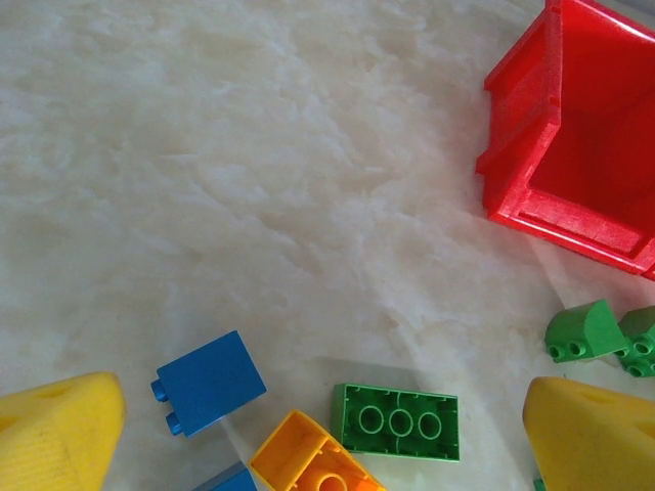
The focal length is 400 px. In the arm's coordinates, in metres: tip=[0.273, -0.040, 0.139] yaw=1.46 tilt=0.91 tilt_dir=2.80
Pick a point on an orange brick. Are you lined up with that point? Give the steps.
Orange brick: at (306, 462)
Spot straight below the gripper: (252, 414)
Error right in the image ≈ 0.018 m
Error up in the image ≈ -0.020 m
Image right, in the arm's axes = (cos(yaw), sin(yaw)) = (cos(1.46), sin(1.46)) = (0.111, 0.994)
Image up, in the arm's axes = (-sin(yaw), cos(yaw)) = (-0.994, 0.111)
Move = error right · image right + error up · image up = 0.018 · (0.111, 0.994) + (-0.020) · (-0.994, 0.111) = (0.022, 0.016) m
New position = tip + move = (0.273, -0.040) + (0.022, 0.016) = (0.295, -0.024) m
Distance to move = √(0.022² + 0.016²) = 0.027 m
Lined up (within 0.02 m)? 0.027 ≥ 0.02, so no
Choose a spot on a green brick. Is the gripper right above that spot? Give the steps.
Green brick: at (644, 343)
Spot straight below the gripper: (252, 414)
Error right in the image ≈ 0.240 m
Error up in the image ≈ 0.043 m
Image right, in the arm's axes = (cos(yaw), sin(yaw)) = (cos(1.46), sin(1.46)) = (0.111, 0.994)
Image up, in the arm's axes = (-sin(yaw), cos(yaw)) = (-0.994, 0.111)
Move = error right · image right + error up · image up = 0.240 · (0.111, 0.994) + 0.043 · (-0.994, 0.111) = (-0.016, 0.243) m
New position = tip + move = (0.273, -0.040) + (-0.016, 0.243) = (0.257, 0.203) m
Distance to move = √((-0.016)² + 0.243²) = 0.244 m
Lined up (within 0.02 m)? 0.244 ≥ 0.02, so no
